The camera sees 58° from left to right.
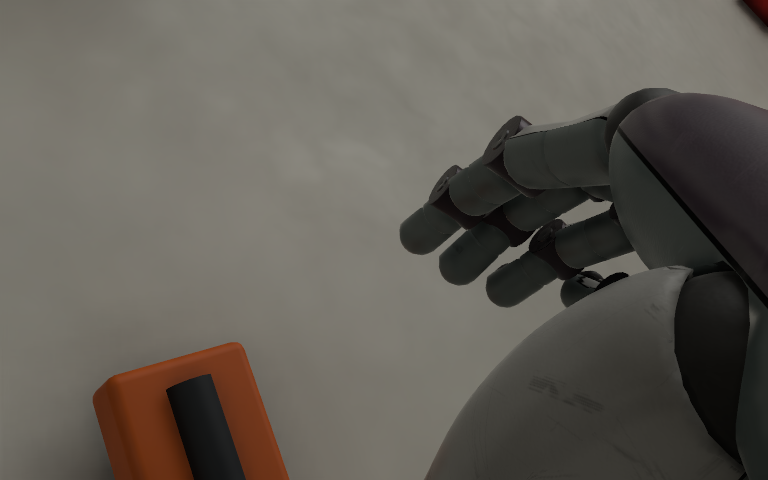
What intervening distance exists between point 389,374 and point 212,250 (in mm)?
103

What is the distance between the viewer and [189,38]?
35.2 centimetres

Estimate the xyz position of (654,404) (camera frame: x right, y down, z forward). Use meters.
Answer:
(0.030, 0.018, 0.077)

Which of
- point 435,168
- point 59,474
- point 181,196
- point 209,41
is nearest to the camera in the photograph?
point 59,474

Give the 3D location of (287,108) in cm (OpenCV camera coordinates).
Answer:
(-5.1, -7.0, 37.0)

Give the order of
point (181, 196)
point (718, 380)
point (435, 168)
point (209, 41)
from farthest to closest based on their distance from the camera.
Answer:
point (435, 168), point (209, 41), point (181, 196), point (718, 380)

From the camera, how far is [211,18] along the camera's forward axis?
0.365 meters

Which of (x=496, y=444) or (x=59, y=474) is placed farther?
(x=59, y=474)

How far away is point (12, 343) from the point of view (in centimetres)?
25.3

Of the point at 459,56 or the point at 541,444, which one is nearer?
the point at 541,444

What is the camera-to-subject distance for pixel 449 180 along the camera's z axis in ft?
0.665

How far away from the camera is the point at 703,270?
0.289 ft

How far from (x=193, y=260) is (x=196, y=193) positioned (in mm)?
33

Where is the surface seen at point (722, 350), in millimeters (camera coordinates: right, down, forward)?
(37, 12, 75)

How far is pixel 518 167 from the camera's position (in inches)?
6.65

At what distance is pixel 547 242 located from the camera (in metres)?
0.213

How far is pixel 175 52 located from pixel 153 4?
2.8 centimetres

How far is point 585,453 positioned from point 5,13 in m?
0.315

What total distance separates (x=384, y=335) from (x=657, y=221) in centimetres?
25.6

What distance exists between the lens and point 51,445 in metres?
0.247

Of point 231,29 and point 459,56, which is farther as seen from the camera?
point 459,56

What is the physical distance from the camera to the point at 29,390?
0.821 feet

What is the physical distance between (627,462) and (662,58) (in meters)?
0.638
